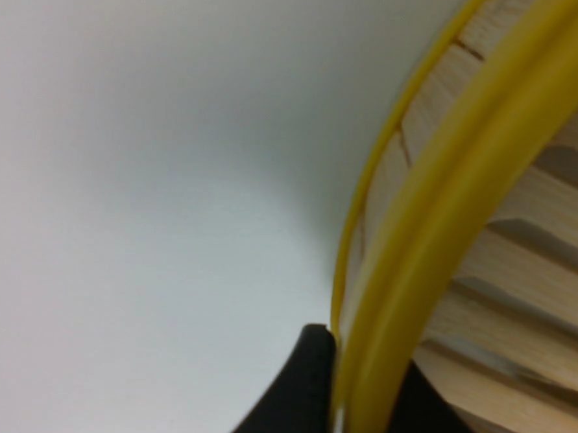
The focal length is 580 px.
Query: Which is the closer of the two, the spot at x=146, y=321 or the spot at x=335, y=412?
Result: The spot at x=335, y=412
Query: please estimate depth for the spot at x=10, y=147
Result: 12.4 centimetres
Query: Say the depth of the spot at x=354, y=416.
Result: 7.8 centimetres
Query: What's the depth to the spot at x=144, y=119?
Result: 11.8 centimetres
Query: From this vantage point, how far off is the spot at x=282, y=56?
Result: 11.0 centimetres
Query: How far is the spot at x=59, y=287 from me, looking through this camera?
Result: 13.6 centimetres
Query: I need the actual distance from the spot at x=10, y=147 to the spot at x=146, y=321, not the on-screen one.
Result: 4.7 centimetres
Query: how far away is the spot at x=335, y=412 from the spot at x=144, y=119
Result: 6.9 centimetres
